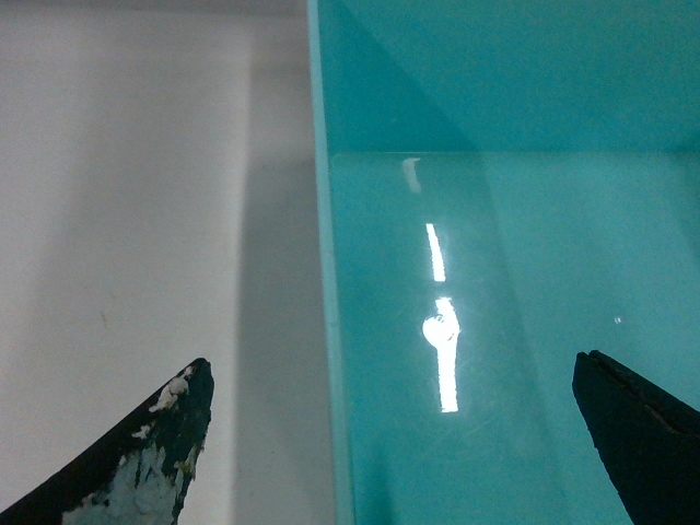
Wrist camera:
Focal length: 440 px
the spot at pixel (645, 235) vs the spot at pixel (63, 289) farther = spot at pixel (645, 235)
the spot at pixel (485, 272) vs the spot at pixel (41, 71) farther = spot at pixel (41, 71)
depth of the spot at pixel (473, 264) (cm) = 23.3
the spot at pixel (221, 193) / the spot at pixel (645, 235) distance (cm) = 24.2
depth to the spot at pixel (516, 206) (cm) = 25.2
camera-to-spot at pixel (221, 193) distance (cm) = 24.1
